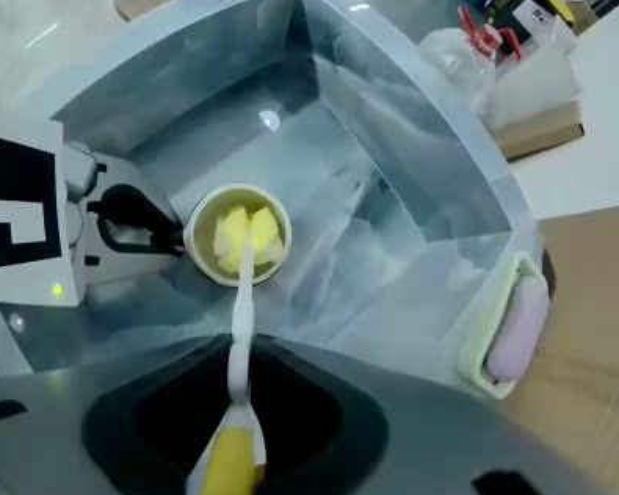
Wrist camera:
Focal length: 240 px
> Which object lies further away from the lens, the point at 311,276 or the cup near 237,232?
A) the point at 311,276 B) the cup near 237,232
A
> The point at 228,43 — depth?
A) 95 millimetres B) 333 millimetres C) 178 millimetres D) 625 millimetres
C
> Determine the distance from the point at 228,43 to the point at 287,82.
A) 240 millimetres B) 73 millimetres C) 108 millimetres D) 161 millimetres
C
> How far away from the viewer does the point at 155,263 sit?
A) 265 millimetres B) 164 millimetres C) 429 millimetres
B
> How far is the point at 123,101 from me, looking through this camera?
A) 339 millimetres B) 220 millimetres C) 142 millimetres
C
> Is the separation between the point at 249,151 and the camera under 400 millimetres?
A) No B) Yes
B
